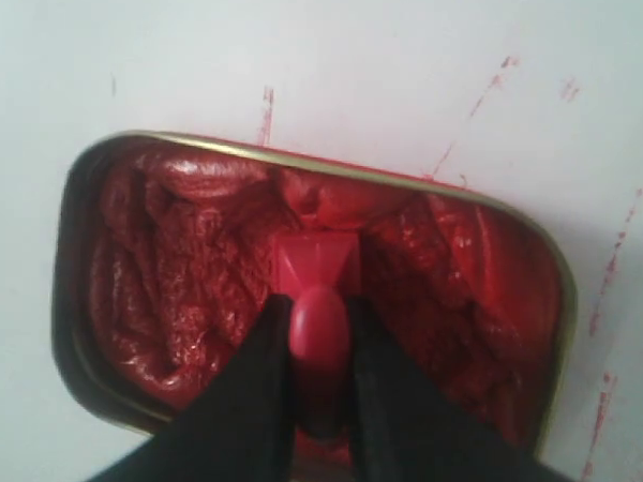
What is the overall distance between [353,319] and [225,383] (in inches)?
1.18

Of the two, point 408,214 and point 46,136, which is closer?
point 408,214

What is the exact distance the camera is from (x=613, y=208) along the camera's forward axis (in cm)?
12.5

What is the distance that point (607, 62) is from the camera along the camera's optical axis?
0.121m

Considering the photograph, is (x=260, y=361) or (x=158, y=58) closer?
(x=260, y=361)

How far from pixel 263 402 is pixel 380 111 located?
8.4 cm

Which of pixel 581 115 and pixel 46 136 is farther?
pixel 46 136

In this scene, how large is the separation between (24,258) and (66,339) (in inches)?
1.57

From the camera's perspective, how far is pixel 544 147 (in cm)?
12.7

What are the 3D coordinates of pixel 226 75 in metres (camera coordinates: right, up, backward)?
(-0.026, 0.046, -0.145)

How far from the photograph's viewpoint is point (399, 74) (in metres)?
0.133

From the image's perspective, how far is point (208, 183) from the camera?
13.5 centimetres

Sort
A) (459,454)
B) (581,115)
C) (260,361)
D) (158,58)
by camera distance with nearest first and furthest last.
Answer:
(459,454) → (260,361) → (581,115) → (158,58)

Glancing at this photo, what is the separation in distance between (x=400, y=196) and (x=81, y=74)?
0.103m

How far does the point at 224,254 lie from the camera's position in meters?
0.140

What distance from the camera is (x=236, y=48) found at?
14.3 centimetres

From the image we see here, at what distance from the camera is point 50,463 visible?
0.179 m

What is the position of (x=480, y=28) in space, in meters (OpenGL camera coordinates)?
(0.038, 0.051, -0.126)

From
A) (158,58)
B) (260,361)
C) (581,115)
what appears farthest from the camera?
(158,58)

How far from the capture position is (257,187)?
134 millimetres

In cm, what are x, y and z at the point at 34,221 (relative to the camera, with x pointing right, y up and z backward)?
(-9.1, 0.6, -16.8)

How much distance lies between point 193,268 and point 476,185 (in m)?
0.077

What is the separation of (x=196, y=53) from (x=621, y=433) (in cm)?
14.7
